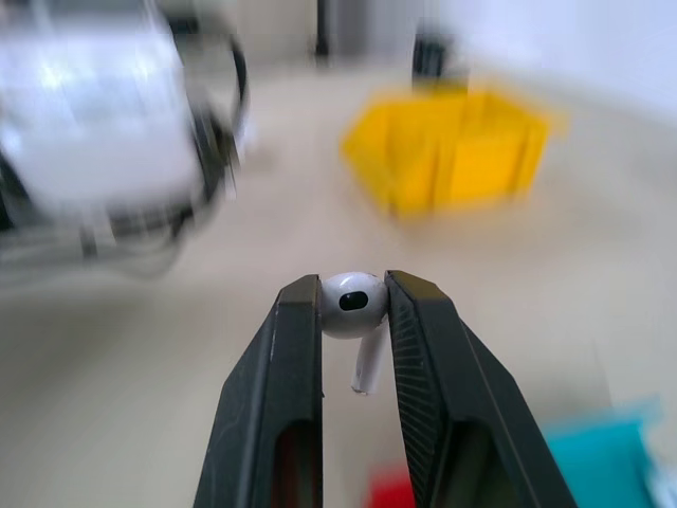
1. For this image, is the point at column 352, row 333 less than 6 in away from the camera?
yes
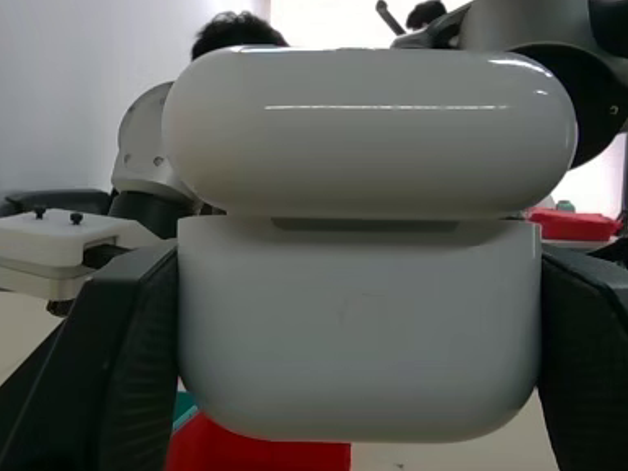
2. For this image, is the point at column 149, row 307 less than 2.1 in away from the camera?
no
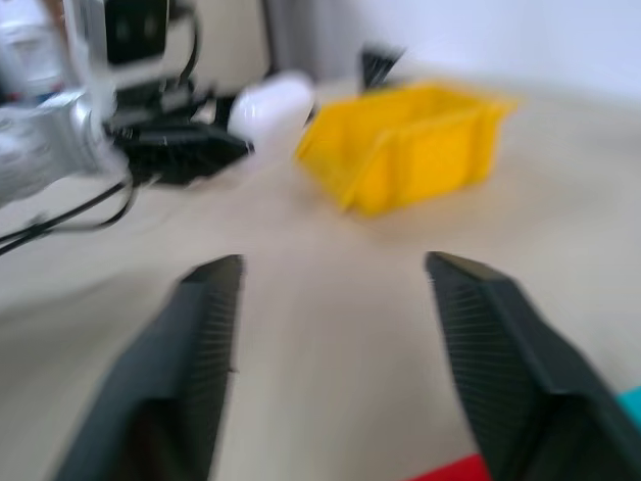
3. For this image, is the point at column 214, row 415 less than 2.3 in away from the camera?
no
